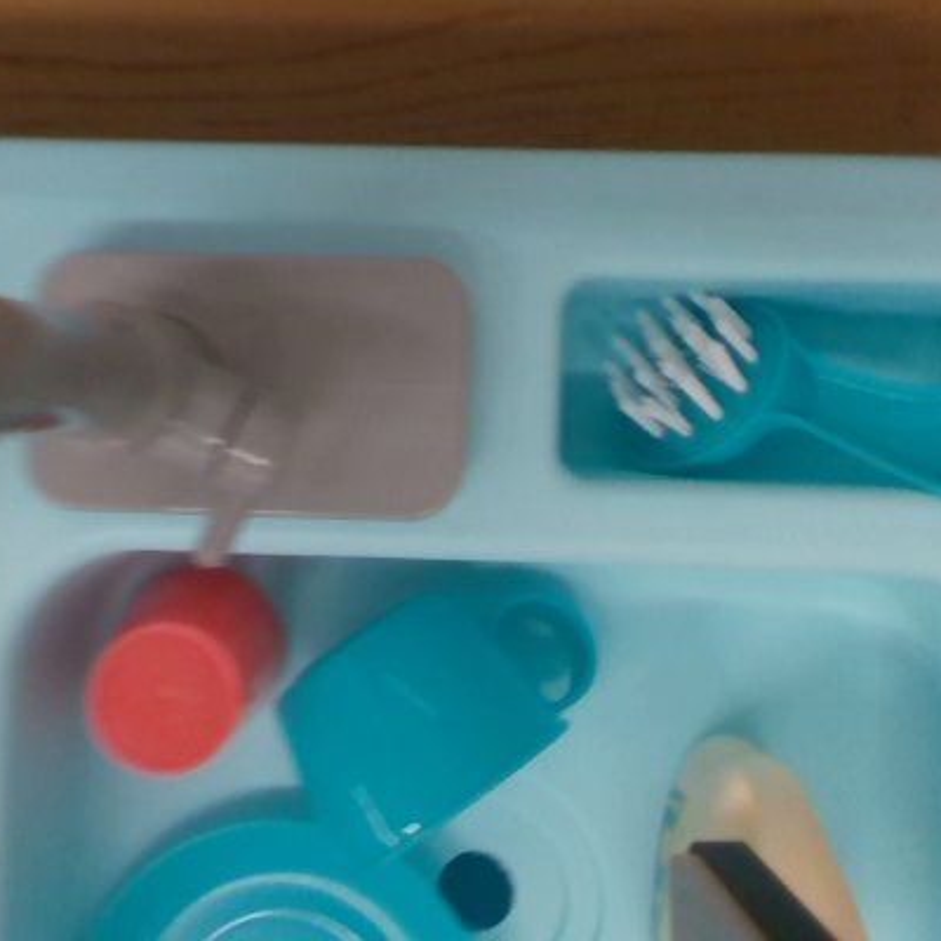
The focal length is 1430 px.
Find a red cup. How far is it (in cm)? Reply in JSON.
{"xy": [198, 648], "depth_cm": 28.9}
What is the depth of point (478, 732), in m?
0.295
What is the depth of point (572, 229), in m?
0.279
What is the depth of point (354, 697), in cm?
29.9
